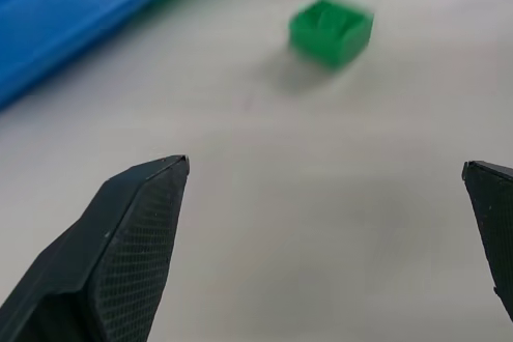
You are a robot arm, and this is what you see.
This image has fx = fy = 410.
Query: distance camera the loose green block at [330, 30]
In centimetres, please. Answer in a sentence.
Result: In camera coordinates, the loose green block at [330, 30] has a depth of 20.7 centimetres.
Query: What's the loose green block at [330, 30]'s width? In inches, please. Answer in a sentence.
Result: The true width of the loose green block at [330, 30] is 1.5 inches.
